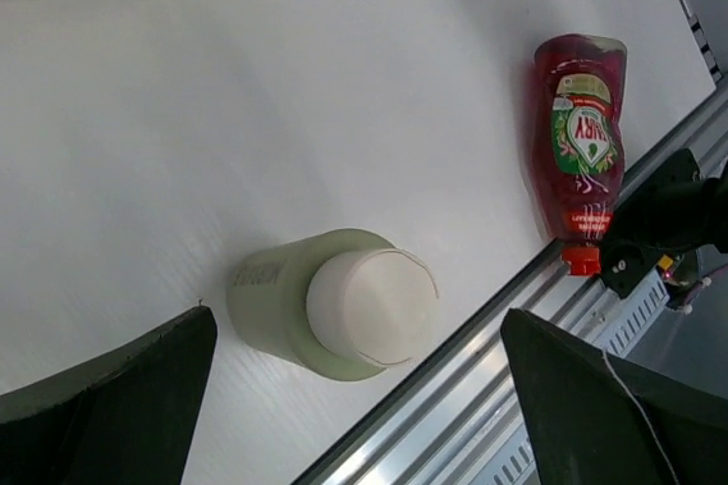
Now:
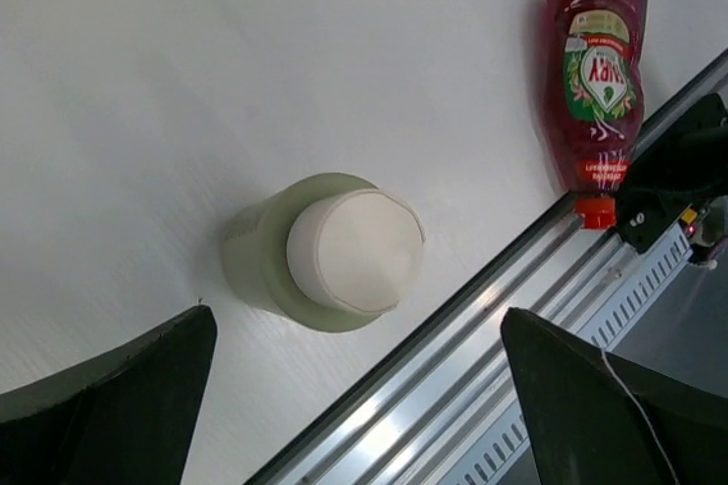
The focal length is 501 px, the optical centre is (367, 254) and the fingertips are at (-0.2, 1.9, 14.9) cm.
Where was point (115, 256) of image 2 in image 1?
[122, 296]
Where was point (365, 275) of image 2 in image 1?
[385, 330]
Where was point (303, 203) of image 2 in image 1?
[323, 258]
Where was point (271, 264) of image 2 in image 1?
[292, 314]
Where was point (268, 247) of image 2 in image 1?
[288, 299]
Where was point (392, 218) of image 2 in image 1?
[411, 277]
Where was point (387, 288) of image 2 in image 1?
[404, 343]
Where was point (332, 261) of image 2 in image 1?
[354, 316]
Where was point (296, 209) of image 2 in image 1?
[316, 263]
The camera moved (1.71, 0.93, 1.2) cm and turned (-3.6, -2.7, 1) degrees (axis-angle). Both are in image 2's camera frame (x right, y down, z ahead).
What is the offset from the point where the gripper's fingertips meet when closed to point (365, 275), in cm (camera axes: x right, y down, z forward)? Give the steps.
Same point in image 1: (385, 330)
Lens distortion: small
Corrected for the turn = (385, 330) rotated by (3.6, 2.7, -1) degrees = (410, 298)
Parallax in x = 410 - 365 = 45 px
Pixels from centre = 410 - 367 = 43 px
Depth = (focal length × move right - pixels from centre × move ahead) / parallax = (501 × 1.71 - 43 × 1.2) / 45 = (856.71 - 51.6) / 45 = 805.11 / 45 = 17.9 cm
Right of the camera = (x - centre x) × depth / focal length = (365 - 367) × 17.9 / 501 = -0.1 cm
Down from the camera = (y - centre y) × depth / focal length = (275 - 254) × 17.9 / 501 = 0.8 cm
Offset = (right, down, depth) - fingertips = (-0.1, 0.8, 17.9) - (-0.2, 1.9, 14.9) = (0.1, -1.1, 3.0) cm
Between the fingers? no
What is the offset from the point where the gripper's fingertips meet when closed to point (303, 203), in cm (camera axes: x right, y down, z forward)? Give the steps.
Same point in image 1: (323, 258)
Lens distortion: small
Corrected for the turn = (323, 258) rotated by (3.6, 2.7, -1) degrees = (346, 227)
Parallax in x = 346 - 303 = 43 px
Pixels from centre = 346 - 367 = -21 px
Depth = (focal length × move right - pixels from centre × move ahead) / parallax = (501 × 1.71 - (-21) × 1.2) / 43 = (856.71 - (-25.2)) / 43 = 881.91 / 43 = 20.5 cm
Right of the camera = (x - centre x) × depth / focal length = (303 - 367) × 20.5 / 501 = -2.6 cm
Down from the camera = (y - centre y) × depth / focal length = (203 - 254) × 20.5 / 501 = -2.1 cm
Offset = (right, down, depth) - fingertips = (-2.6, -2.1, 20.5) - (-0.2, 1.9, 14.9) = (-2.4, -4.0, 5.6) cm
Between the fingers? no
